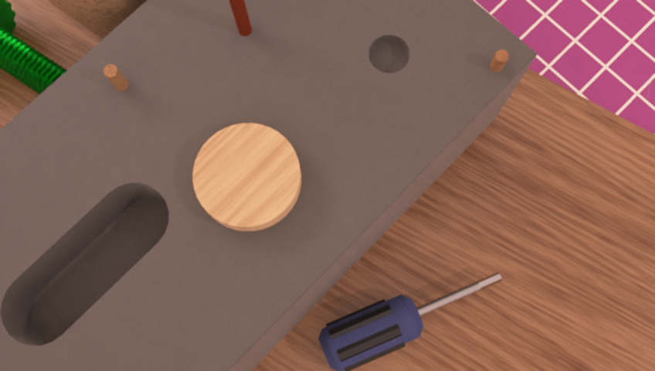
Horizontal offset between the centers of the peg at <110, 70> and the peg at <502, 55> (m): 0.13 m
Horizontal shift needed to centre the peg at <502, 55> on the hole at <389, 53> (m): 0.04 m
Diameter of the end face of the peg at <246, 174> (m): 0.04 m
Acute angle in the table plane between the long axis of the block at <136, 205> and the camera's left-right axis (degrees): 46 degrees
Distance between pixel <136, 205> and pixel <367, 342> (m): 0.10 m
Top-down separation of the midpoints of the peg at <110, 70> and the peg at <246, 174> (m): 0.06 m
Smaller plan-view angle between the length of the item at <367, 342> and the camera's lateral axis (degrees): 23 degrees
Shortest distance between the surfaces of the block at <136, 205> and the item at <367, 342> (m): 0.01 m
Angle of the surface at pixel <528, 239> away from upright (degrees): 90 degrees
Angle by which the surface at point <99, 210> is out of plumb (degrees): 0 degrees
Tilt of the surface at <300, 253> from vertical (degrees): 90 degrees
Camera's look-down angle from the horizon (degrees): 76 degrees
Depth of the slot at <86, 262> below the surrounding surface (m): 0.02 m
